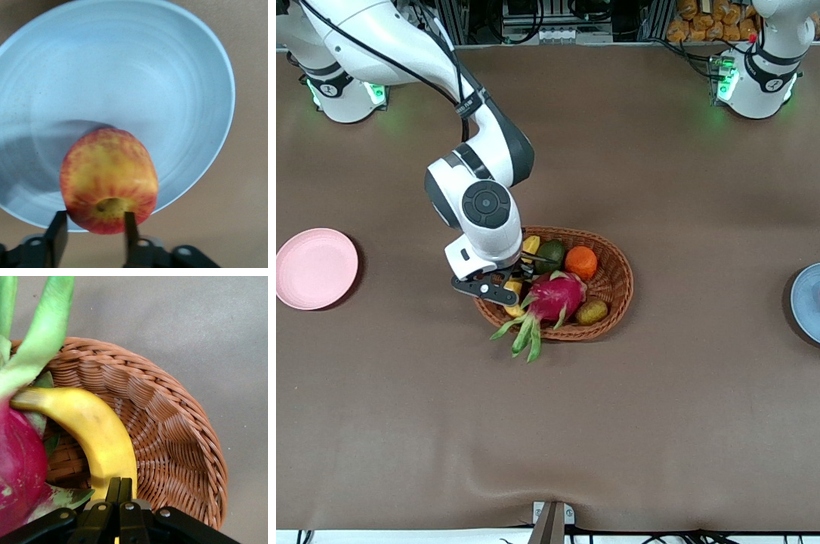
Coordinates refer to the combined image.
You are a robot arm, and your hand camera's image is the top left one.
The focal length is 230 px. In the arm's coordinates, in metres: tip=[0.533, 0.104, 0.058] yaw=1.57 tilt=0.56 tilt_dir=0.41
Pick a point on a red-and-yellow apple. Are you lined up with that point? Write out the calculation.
Red-and-yellow apple: pixel (109, 181)
Where the gripper would land: (95, 232)
Offset right in the picture ≈ 0.012 m
Offset up in the picture ≈ 0.044 m
Picture right, in the arm's axes = (cos(yaw), sin(yaw)) = (cos(1.57), sin(1.57)) = (0.001, 1.000)
Picture up, in the arm's axes = (-sin(yaw), cos(yaw)) = (-1.000, 0.001)
Move = offset right × picture right + offset up × picture up = 0.012 × (0.001, 1.000) + 0.044 × (-1.000, 0.001) = (-0.044, 0.012) m
Goal = tip + move = (0.533, 0.104) + (-0.044, 0.012) = (0.489, 0.116) m
Distance to move = √((-0.044)² + 0.012²) = 0.046 m
Lined up (within 0.02 m)? 0.046 ≥ 0.02, so no
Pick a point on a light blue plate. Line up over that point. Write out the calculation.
Light blue plate: pixel (96, 65)
Where the gripper would land: (95, 232)
Offset right in the picture ≈ 0.018 m
Offset up in the picture ≈ 0.100 m
Picture right, in the arm's axes = (cos(yaw), sin(yaw)) = (cos(1.57), sin(1.57)) = (0.001, 1.000)
Picture up, in the arm's axes = (-sin(yaw), cos(yaw)) = (-1.000, 0.001)
Move = offset right × picture right + offset up × picture up = 0.018 × (0.001, 1.000) + 0.100 × (-1.000, 0.001) = (-0.100, 0.018) m
Goal = tip + move = (0.533, 0.104) + (-0.100, 0.018) = (0.433, 0.122) m
Distance to move = √((-0.100)² + 0.018²) = 0.102 m
Lined up to begin with (within 0.02 m)? 0.102 ≥ 0.02, so no
